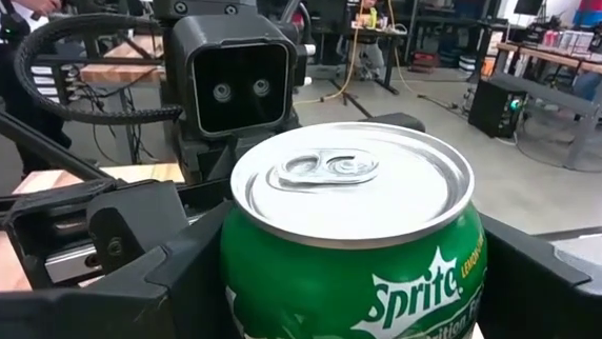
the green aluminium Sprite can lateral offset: 5 mm left
